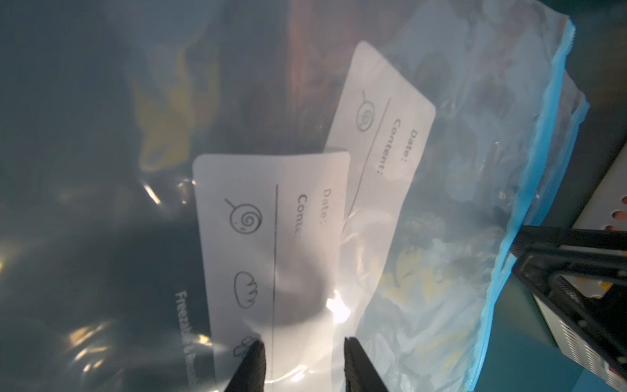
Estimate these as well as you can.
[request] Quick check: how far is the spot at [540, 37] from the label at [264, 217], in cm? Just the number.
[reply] 14.8
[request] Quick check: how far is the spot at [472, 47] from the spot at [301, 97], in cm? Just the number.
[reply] 7.6
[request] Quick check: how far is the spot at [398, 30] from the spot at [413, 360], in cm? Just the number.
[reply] 16.2
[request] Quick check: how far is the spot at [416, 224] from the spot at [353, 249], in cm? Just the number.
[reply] 3.7
